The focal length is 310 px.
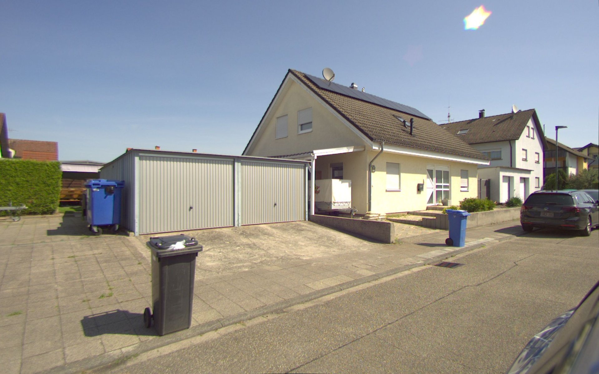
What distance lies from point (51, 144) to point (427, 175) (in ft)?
169

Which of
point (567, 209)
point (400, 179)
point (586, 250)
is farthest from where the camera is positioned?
point (400, 179)

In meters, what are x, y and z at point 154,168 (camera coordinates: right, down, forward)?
(-3.56, -0.37, 7.82)

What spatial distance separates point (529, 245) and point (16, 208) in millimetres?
15203

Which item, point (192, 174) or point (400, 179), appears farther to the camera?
point (400, 179)

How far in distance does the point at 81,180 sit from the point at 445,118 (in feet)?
140

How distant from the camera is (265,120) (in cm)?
1874

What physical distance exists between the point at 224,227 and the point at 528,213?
10.2 m

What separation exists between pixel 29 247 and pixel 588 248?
12.5 metres

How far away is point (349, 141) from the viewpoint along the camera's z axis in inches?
548

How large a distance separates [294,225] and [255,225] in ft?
4.18

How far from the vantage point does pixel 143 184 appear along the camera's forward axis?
7.63 meters

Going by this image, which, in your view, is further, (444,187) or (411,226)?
(444,187)

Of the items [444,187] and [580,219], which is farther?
[444,187]

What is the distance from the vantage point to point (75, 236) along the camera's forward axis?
7.23 metres

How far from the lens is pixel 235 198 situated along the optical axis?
920 cm

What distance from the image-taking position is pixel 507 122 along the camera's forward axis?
34.7 metres

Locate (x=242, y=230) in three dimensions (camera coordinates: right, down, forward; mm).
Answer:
(-1483, 1274, 8729)

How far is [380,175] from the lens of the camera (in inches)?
538

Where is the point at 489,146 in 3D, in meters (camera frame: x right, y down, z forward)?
(21.25, -3.93, 33.94)

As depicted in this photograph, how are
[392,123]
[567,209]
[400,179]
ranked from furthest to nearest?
[392,123] > [400,179] > [567,209]

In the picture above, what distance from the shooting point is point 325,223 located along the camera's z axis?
10.5 meters

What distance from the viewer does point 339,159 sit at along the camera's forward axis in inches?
566
